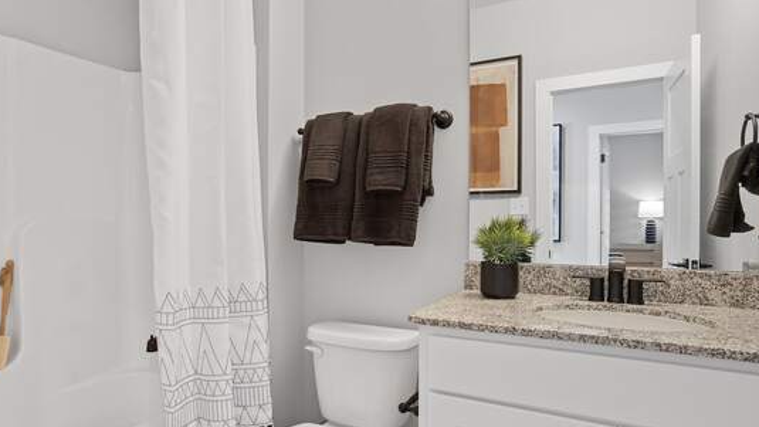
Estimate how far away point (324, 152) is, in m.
1.790
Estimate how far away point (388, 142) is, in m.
1.673
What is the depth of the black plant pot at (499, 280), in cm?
147.7
